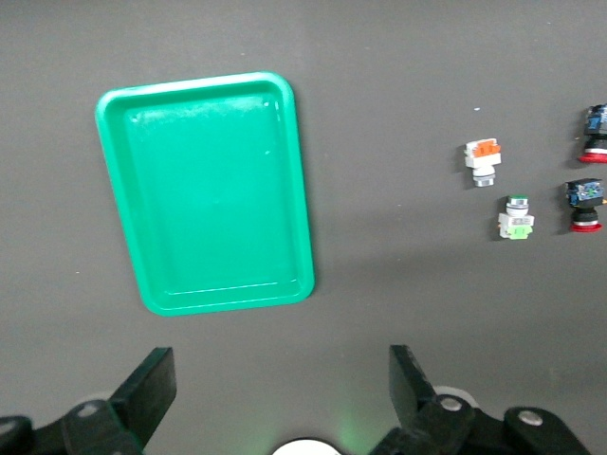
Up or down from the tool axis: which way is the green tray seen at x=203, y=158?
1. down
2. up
2
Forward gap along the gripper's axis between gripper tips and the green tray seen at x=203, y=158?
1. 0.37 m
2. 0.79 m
1
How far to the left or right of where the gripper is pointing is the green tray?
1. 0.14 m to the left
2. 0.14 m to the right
1
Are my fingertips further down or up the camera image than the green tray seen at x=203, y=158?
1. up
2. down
2
